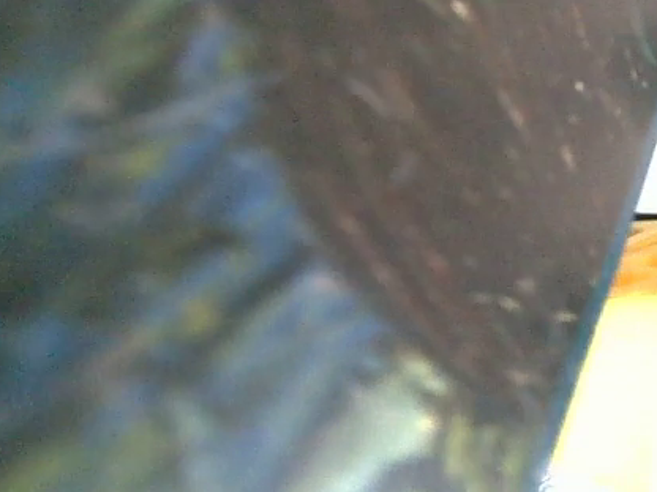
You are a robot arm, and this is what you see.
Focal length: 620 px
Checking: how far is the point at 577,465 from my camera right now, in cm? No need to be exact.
9
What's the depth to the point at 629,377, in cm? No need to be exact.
8
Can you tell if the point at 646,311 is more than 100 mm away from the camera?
Nope
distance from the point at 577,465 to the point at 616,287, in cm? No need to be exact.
3
